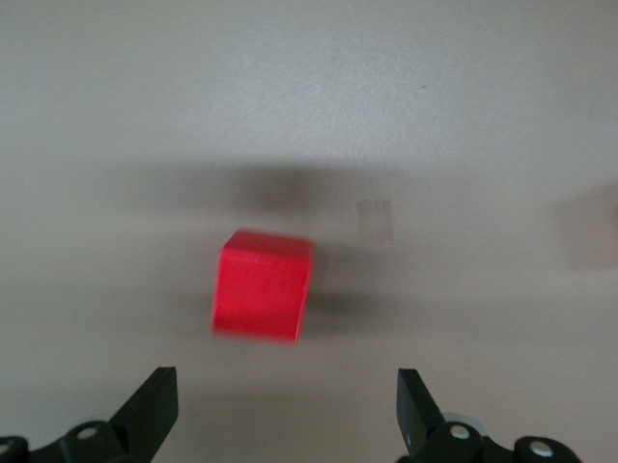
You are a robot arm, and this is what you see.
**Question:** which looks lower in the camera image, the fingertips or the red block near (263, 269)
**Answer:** In the camera image, the fingertips appear lower than the red block near (263, 269).

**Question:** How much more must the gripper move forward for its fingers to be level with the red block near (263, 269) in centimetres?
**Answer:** Looking down the gripper's axis, the fingertips are behind the red block near (263, 269) by 3.7 cm.

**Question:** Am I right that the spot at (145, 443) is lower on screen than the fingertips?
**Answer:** Yes.

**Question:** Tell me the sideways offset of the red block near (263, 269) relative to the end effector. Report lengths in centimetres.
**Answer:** The arm's lateral step to align the jaws with the red block near (263, 269) is 1.6 cm left.

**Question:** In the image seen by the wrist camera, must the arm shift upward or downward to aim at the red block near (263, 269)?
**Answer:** To point right at the red block near (263, 269), the image-frame shift for the gripper is up.

